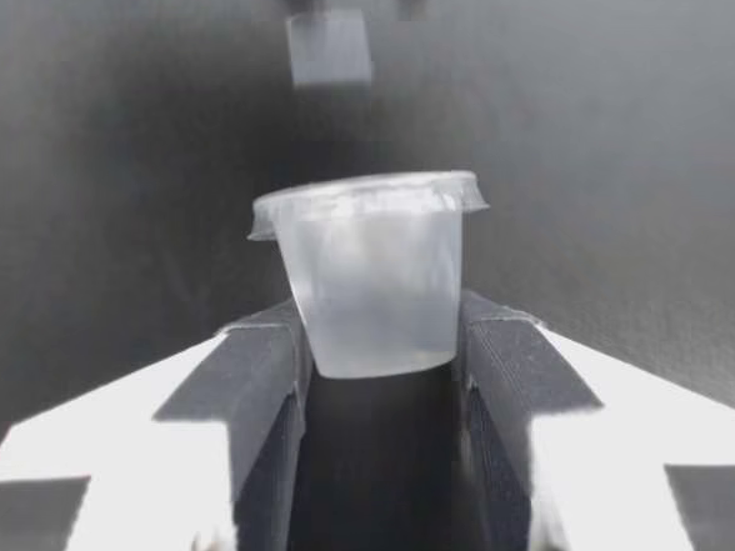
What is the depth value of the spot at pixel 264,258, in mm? 168
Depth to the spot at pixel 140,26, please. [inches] 7
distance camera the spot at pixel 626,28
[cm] 19
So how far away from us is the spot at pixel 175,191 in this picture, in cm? 17
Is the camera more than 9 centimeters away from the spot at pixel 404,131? yes
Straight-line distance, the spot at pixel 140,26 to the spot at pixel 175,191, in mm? 39
